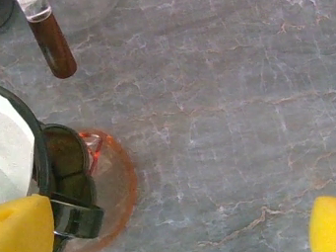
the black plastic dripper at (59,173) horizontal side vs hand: left
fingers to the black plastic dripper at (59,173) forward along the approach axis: 3 inches
